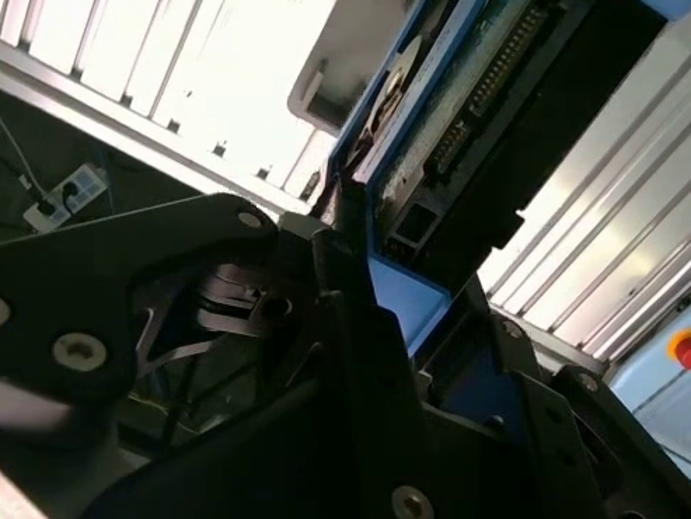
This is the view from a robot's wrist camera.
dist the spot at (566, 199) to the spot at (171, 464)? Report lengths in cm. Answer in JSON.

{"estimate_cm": 47.7}

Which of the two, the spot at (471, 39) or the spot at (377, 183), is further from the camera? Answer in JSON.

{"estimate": "spot at (377, 183)"}

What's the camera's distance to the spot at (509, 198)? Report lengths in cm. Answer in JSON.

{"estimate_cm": 12.1}

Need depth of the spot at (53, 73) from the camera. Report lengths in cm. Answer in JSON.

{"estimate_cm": 43.4}

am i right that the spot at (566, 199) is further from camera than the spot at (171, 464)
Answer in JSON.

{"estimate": true}

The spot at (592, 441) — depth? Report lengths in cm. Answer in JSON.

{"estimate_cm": 10.8}

